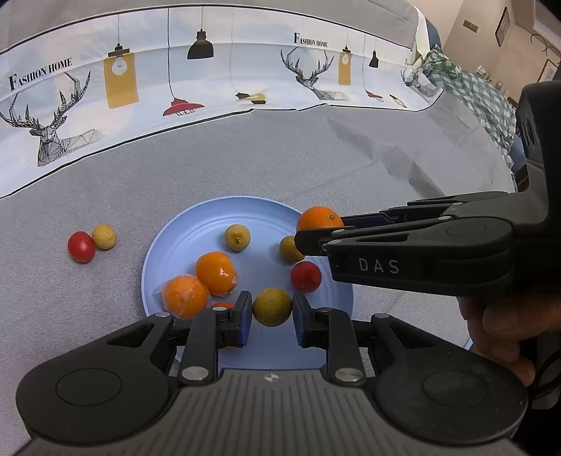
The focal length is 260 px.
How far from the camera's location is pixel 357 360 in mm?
67

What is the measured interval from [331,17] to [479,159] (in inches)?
24.98

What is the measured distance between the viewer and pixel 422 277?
0.289 ft

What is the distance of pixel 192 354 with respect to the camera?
2.75 inches

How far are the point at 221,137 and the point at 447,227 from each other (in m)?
0.355

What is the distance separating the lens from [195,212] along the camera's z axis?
26.2 centimetres

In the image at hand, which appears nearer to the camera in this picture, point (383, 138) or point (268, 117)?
point (268, 117)

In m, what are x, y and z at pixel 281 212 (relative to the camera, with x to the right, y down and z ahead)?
(0.008, -0.025, 0.292)

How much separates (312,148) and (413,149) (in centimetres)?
30.7

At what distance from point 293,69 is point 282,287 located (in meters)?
0.564

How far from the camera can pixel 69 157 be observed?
28.8cm

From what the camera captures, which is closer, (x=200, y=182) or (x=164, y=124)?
(x=200, y=182)

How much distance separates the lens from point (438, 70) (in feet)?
2.609

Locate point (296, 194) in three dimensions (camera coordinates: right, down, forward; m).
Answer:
(0.029, -0.054, 0.345)

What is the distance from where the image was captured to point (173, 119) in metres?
0.386

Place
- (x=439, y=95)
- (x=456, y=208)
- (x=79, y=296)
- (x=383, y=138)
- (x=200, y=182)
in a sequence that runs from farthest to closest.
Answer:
(x=439, y=95) → (x=383, y=138) → (x=200, y=182) → (x=79, y=296) → (x=456, y=208)

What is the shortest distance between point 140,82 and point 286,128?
29.7 centimetres

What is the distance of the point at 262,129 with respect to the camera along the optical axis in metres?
0.418

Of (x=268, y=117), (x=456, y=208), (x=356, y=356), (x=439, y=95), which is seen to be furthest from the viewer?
(x=439, y=95)

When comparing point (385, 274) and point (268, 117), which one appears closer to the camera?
point (385, 274)

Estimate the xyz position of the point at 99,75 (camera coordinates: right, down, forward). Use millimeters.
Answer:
(-312, -285, 324)

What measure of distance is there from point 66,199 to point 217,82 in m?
0.384

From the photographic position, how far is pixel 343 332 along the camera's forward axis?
3.34 inches
